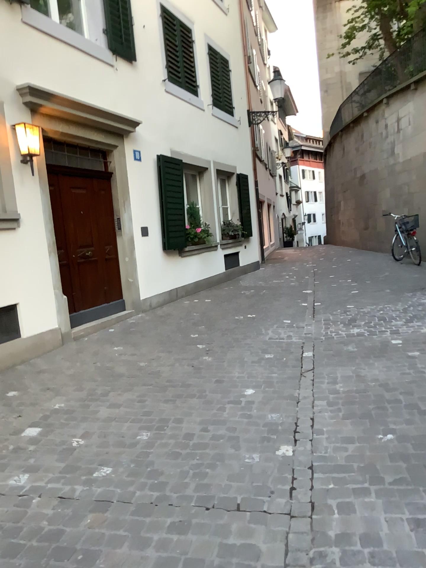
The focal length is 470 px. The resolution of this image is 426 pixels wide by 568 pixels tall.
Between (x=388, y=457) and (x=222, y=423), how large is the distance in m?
1.05

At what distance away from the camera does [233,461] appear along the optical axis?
2.60 metres

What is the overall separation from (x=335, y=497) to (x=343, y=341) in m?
2.60

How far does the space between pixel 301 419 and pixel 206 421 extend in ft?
2.05

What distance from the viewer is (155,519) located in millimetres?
2129

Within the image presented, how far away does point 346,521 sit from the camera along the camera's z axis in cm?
202

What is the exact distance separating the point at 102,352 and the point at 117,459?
2.23 m

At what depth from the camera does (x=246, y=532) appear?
202 cm

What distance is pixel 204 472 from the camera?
2494mm

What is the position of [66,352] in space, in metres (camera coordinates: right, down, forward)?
(-1.52, 0.78, 4.91)

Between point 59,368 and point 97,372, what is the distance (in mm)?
434

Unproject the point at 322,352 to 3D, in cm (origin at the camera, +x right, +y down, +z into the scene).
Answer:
(103, 70, 441)

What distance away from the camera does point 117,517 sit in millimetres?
2162

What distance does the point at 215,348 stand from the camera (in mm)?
4816

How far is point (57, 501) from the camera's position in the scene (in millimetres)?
2312

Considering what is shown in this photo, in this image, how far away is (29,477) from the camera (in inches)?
101

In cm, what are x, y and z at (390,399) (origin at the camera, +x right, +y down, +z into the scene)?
(121, 82, 319)
